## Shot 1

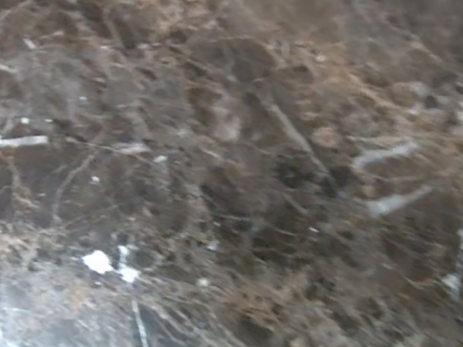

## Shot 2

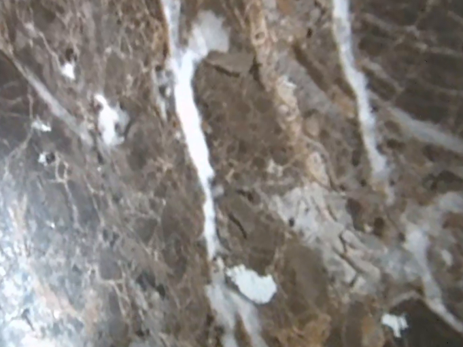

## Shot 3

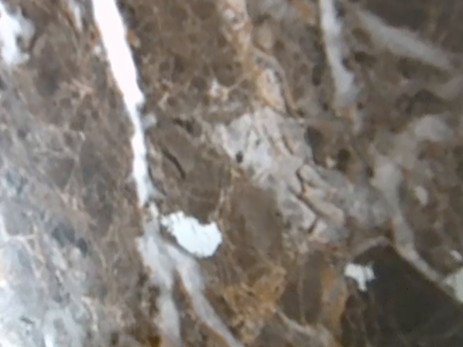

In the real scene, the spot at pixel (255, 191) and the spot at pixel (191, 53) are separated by 0.03 m, point to point.
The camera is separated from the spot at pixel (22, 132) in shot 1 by 0.17 m.
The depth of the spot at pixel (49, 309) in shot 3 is 0.09 m.
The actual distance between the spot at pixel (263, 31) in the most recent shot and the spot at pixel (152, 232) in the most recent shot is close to 0.04 m.
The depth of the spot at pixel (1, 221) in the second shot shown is 0.11 m.
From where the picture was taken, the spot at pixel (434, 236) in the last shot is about 0.10 m away.
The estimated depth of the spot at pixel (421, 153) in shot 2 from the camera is 0.12 m.
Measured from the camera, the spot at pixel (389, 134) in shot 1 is 0.18 m away.
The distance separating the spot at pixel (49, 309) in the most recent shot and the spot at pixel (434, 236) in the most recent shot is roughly 0.08 m.
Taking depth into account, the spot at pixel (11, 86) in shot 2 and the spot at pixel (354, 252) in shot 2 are 0.10 m apart.
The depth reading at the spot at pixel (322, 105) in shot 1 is 0.18 m.
